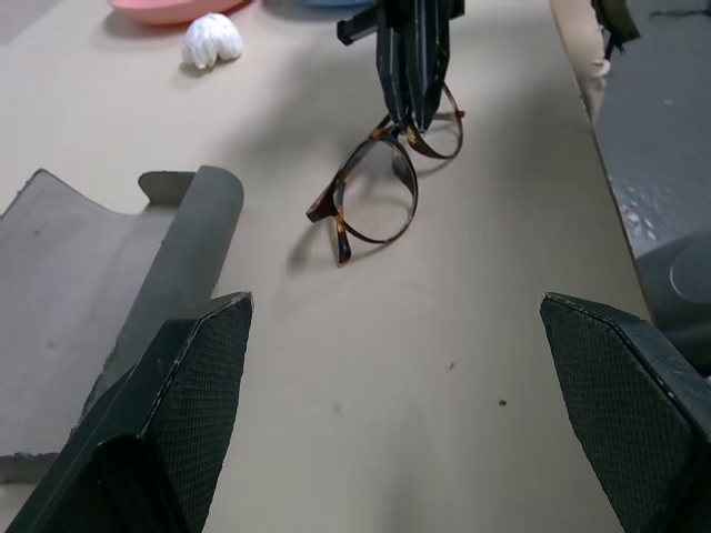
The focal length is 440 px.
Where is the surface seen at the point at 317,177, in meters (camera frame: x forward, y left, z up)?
(0.254, 0.022, 0.054)

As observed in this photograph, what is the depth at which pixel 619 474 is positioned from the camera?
7.1 centimetres

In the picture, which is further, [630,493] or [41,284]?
[41,284]

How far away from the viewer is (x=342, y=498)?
0.147 meters

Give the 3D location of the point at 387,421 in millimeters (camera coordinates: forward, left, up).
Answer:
(160, -12, -55)

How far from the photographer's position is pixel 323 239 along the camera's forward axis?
0.732 ft

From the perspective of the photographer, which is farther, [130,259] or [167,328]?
[130,259]

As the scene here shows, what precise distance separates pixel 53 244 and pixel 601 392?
0.277 meters

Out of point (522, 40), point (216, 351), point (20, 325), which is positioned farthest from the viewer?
point (522, 40)

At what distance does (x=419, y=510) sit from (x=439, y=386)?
43 mm

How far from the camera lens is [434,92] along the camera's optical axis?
0.680ft

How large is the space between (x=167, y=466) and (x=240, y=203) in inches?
7.51

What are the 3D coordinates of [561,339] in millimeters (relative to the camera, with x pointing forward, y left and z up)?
(91, -43, -14)

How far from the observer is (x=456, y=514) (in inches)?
5.39

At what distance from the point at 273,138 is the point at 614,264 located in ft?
0.689

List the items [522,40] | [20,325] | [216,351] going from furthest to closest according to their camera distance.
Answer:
[522,40], [20,325], [216,351]

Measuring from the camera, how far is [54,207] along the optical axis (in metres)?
0.242

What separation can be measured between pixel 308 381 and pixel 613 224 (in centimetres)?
15.3

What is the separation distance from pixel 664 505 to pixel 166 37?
52.0cm

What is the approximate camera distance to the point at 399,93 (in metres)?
0.209

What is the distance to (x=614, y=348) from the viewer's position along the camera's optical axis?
2.83 inches

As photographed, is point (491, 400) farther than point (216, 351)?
Yes

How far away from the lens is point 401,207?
0.227m
